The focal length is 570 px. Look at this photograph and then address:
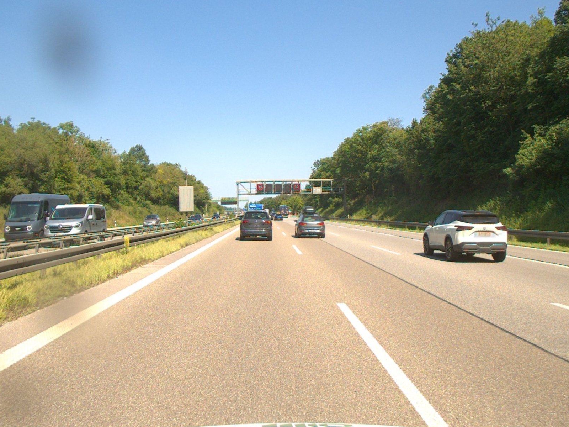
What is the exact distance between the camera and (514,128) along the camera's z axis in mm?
52908

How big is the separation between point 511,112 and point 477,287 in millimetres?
42188

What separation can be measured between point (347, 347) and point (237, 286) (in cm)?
566

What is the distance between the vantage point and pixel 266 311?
9053 millimetres

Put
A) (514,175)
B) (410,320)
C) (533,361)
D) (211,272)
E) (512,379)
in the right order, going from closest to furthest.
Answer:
(512,379), (533,361), (410,320), (211,272), (514,175)

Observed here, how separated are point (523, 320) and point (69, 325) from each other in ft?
21.0

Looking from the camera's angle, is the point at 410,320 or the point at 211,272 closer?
the point at 410,320

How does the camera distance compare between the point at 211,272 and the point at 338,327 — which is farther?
the point at 211,272

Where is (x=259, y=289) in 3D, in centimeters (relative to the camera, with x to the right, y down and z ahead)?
(-50, 145, 1161)

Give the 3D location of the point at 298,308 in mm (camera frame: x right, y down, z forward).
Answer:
(219, 1468, 9356)

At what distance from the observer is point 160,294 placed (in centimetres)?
1064

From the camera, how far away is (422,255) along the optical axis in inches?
822

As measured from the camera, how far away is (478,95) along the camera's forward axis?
5037 centimetres

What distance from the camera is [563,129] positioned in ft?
135

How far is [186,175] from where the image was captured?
40.3 metres

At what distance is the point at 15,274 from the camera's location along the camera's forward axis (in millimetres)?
9238

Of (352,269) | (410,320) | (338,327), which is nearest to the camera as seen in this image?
(338,327)

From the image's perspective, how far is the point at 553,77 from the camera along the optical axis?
43040 mm

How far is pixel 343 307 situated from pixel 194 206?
31.6 m

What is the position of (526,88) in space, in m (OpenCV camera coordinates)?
(18.97, -9.36, 45.27)

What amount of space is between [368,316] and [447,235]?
11350 mm

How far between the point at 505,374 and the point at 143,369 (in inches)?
137
